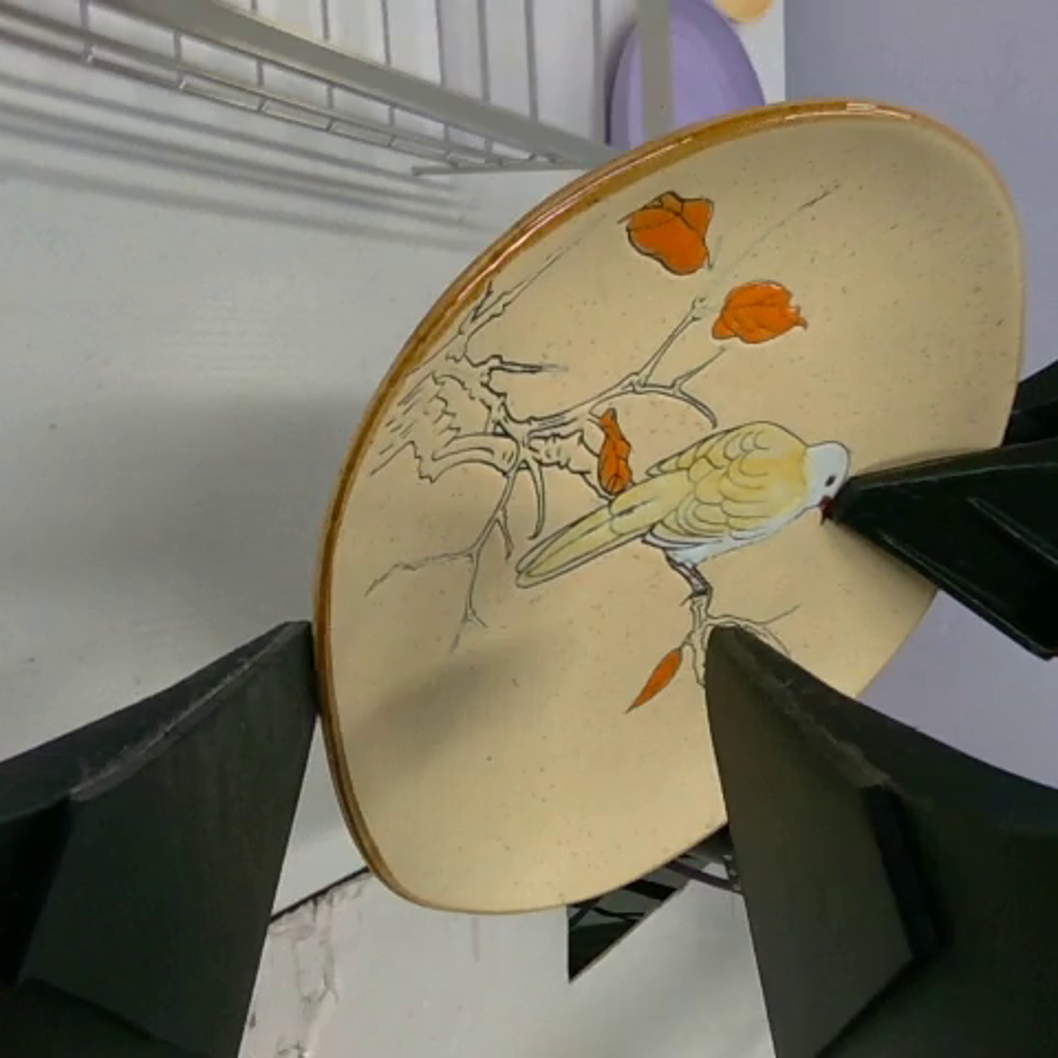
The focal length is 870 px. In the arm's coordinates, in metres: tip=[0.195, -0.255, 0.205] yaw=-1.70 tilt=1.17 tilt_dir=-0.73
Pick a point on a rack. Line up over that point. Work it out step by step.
Rack: at (150, 49)
Going straight down, the gripper lands at: (442, 633)
Gap right in the image: about 0.036 m (measured parallel to the ground, though from here the point appears left of the landing spot)
Gap up in the image: about 0.180 m
Image right, in the arm's axes = (cos(yaw), sin(yaw)) = (cos(-1.70), sin(-1.70)) = (-0.129, -0.992)
Image up, in the arm's axes = (-sin(yaw), cos(yaw)) = (0.992, -0.129)
Move = gap right * image right + gap up * image up = 0.036 * (-0.129, -0.992) + 0.180 * (0.992, -0.129) = (0.174, -0.059) m
Target = tip + move = (0.195, -0.255) + (0.174, -0.059) = (0.369, -0.314) m
Distance to move = sqrt(0.174^2 + (-0.059)^2) = 0.184 m
Lined up already (within 0.02 m)? 0.184 >= 0.02, so no
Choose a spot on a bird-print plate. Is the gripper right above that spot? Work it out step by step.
Bird-print plate: at (763, 309)
Going straight down, the gripper lands at: (442, 633)
Gap right in the image: about 0.051 m
Gap up in the image: about 0.064 m
Image right, in the arm's axes = (cos(yaw), sin(yaw)) = (cos(-1.70), sin(-1.70)) = (-0.129, -0.992)
Image up, in the arm's axes = (-sin(yaw), cos(yaw)) = (0.992, -0.129)
Move = gap right * image right + gap up * image up = 0.051 * (-0.129, -0.992) + 0.064 * (0.992, -0.129) = (0.057, -0.059) m
Target = tip + move = (0.195, -0.255) + (0.057, -0.059) = (0.252, -0.314) m
Distance to move = sqrt(0.057^2 + (-0.059)^2) = 0.082 m
Lined up (within 0.02 m)? 0.082 >= 0.02, so no
